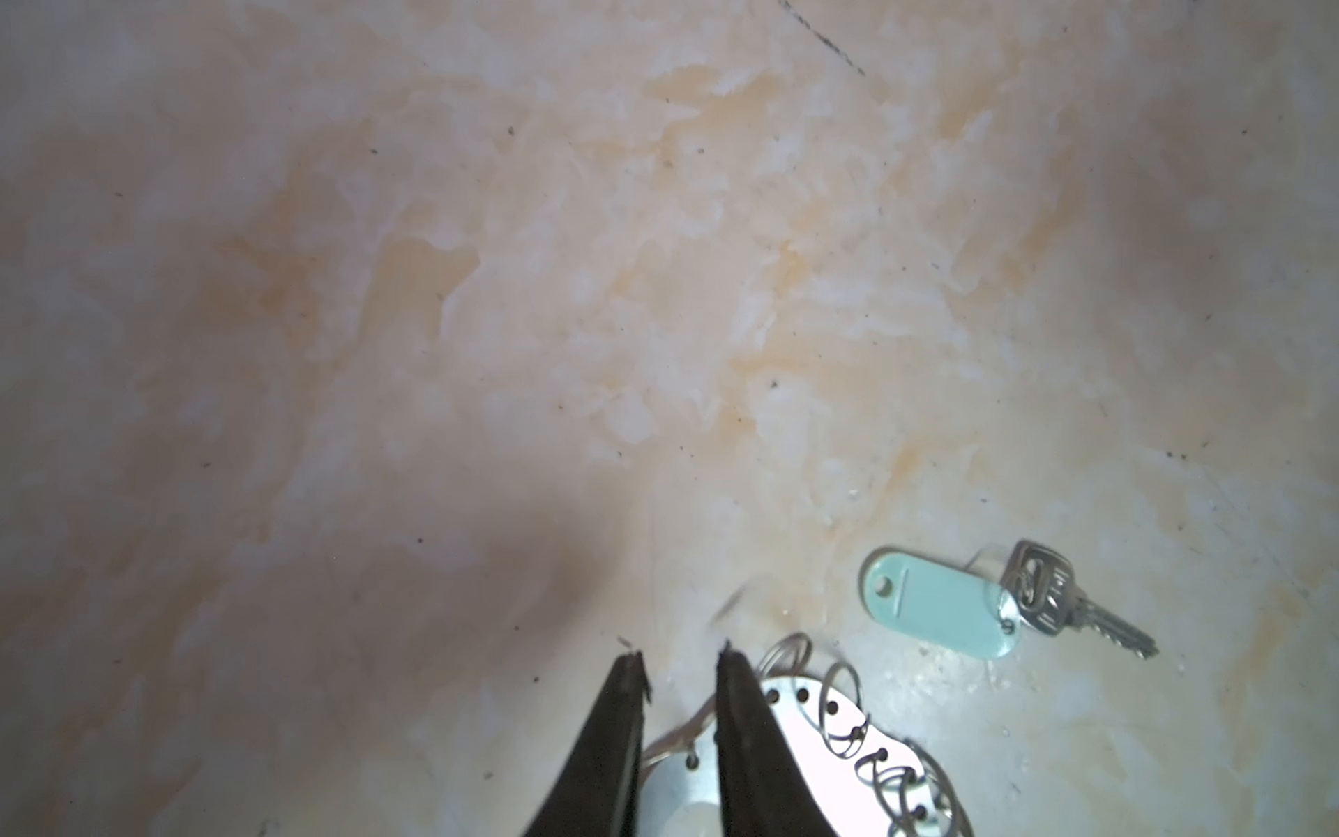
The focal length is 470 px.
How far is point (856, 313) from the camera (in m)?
0.162
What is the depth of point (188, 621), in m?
0.132
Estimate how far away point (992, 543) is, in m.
0.154
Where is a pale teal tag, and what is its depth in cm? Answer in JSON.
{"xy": [927, 600], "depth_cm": 14.8}
